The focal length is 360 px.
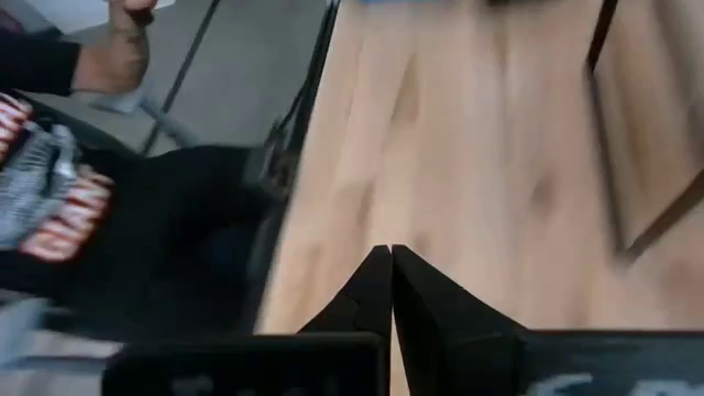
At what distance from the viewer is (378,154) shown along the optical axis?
0.390m

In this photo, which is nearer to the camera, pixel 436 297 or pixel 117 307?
pixel 436 297

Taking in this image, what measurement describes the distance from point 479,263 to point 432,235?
0.047 metres

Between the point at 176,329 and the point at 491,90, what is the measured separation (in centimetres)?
51.6

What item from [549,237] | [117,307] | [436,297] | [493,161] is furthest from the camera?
[117,307]

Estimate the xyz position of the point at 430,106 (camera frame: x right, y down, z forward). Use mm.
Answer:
(78, -104, 399)

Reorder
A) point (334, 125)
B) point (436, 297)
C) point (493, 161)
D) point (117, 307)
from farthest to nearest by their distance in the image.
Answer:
1. point (117, 307)
2. point (334, 125)
3. point (493, 161)
4. point (436, 297)

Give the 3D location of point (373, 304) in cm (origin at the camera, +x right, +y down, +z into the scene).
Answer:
(0.3, 2.0, 6.9)

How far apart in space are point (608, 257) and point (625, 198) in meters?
0.053

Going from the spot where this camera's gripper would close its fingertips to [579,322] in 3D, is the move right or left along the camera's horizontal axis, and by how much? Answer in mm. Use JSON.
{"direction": "right", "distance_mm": 150}

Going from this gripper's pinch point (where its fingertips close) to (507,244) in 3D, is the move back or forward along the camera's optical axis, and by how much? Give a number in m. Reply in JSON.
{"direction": "forward", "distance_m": 0.193}

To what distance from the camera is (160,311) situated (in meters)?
0.520

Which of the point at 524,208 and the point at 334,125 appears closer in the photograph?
the point at 524,208

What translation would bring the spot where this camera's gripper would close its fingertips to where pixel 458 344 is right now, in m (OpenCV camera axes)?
(0.005, 0.004, -0.054)

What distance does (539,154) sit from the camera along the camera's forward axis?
1.084 ft

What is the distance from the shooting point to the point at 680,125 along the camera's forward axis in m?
0.299

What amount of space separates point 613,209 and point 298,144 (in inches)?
12.89

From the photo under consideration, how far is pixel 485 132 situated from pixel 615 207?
13.1cm

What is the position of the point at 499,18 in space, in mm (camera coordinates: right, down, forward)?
(165, -215, 422)

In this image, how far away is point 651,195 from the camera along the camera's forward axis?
28.3cm

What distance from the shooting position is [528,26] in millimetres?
402

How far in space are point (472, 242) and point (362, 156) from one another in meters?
0.152

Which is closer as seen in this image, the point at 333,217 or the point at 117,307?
the point at 333,217

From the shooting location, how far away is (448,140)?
370 mm

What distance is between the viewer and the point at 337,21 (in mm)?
530

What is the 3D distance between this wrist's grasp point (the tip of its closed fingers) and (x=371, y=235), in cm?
24.0

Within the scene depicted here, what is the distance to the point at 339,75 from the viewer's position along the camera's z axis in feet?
1.553
